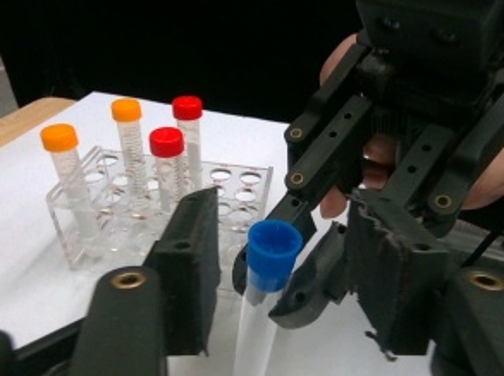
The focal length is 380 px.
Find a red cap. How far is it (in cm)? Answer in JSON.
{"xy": [167, 136], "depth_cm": 22.8}
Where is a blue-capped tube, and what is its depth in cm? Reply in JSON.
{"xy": [272, 237], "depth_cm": 11.7}
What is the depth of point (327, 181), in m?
0.153
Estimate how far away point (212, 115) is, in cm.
53.9
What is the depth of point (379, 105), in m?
0.153
